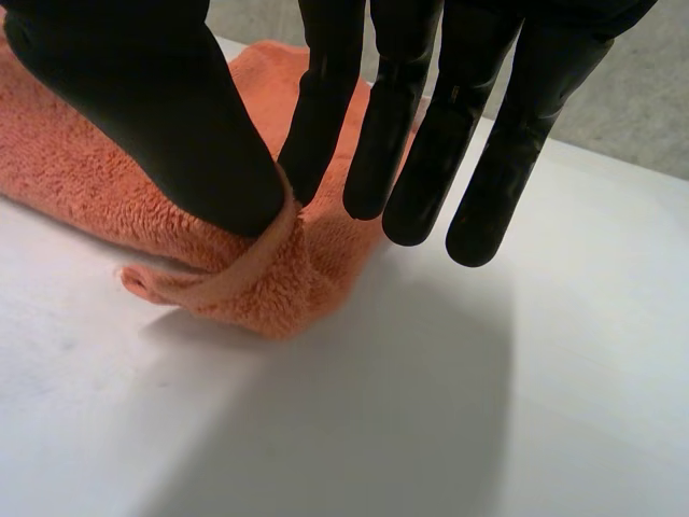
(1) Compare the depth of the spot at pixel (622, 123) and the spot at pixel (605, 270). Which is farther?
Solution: The spot at pixel (622, 123).
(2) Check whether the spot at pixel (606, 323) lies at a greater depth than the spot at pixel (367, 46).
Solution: No.
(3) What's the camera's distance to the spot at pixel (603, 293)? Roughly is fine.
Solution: 13 inches.
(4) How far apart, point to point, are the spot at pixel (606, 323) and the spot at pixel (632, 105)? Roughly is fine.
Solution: 15 inches.
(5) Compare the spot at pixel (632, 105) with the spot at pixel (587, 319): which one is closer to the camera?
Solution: The spot at pixel (587, 319).
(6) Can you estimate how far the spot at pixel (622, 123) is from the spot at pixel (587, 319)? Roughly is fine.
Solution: 15 inches.
